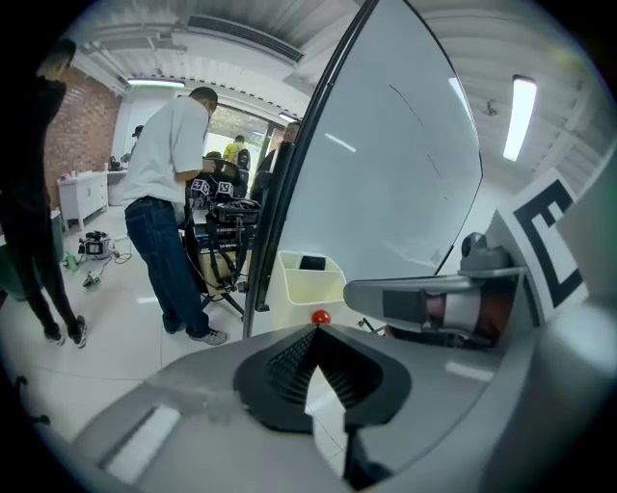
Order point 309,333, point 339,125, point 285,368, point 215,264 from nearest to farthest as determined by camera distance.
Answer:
point 285,368
point 309,333
point 339,125
point 215,264

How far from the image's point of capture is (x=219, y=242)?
2.307 feet

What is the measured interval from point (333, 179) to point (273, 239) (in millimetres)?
149

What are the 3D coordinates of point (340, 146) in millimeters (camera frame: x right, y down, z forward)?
(53, -172, 217)

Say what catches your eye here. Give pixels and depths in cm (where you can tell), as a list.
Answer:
- box (311, 290): 27.6 cm
- small red ball (319, 317)

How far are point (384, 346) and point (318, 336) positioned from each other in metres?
0.049

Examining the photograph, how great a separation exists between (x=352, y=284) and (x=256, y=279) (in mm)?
208

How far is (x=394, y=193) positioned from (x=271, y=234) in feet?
1.013

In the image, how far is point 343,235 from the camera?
31.7 centimetres

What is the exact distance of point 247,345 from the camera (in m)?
0.065

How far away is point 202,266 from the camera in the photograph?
67.2 cm

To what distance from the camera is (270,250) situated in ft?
0.803

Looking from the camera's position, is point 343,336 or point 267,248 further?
point 267,248

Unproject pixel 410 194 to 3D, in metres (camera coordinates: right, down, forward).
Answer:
(0.279, -0.149, 0.345)

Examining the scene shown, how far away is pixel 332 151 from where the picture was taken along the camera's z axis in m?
0.217

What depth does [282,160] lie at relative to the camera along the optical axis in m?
0.186

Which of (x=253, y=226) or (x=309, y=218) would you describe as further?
(x=253, y=226)

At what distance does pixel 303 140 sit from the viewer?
0.605 feet
